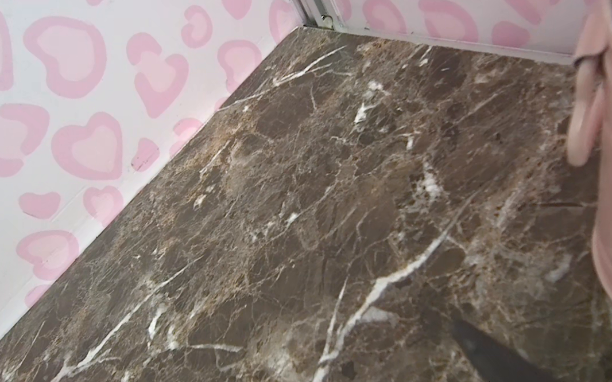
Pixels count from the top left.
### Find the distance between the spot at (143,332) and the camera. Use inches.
Roughly 11.3 inches.

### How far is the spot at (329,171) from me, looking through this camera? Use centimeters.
Roughly 29.6 centimeters.

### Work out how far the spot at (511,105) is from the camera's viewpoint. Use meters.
Roughly 0.261 meters.

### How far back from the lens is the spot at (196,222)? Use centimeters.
Roughly 34.0 centimeters.

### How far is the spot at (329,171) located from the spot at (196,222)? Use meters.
Roughly 0.131 meters.

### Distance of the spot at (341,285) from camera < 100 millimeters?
No.

